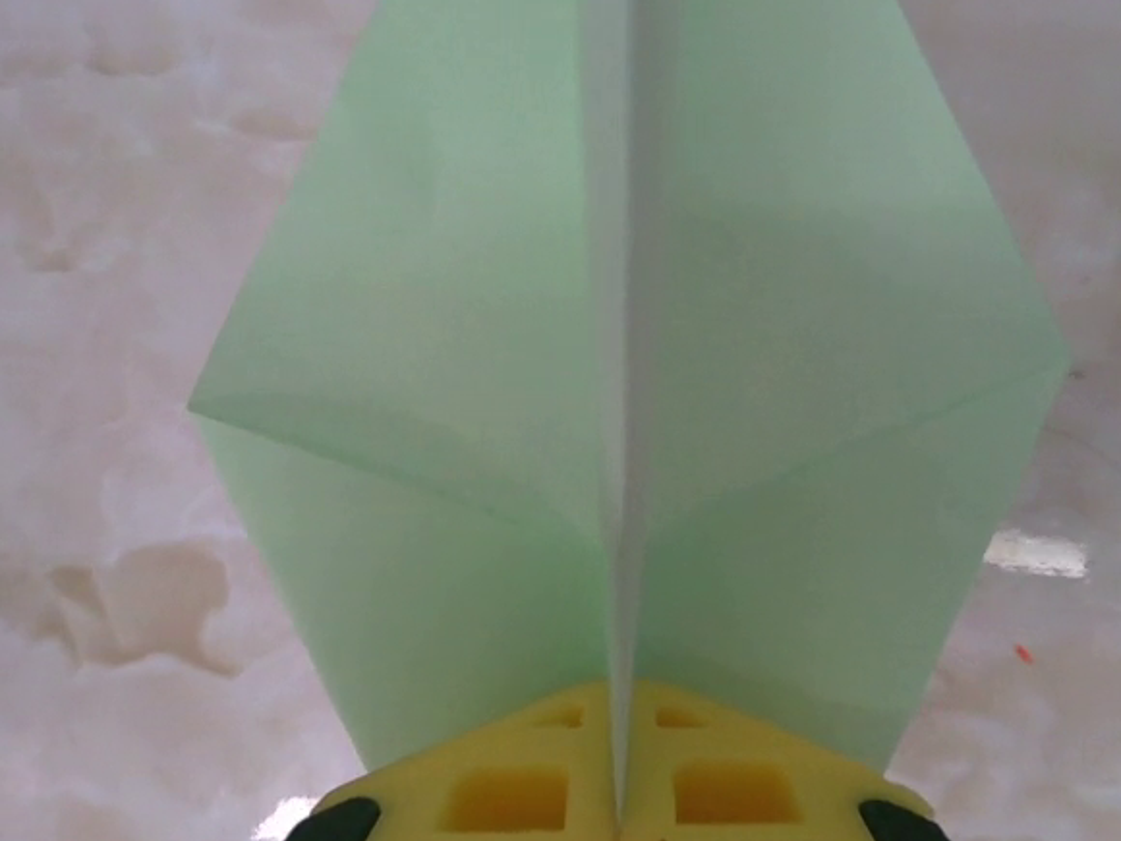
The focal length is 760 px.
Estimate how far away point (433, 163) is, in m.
0.153
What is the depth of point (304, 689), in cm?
15.5
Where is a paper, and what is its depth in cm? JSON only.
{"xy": [638, 354], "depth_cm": 14.8}
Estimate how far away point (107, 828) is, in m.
0.157
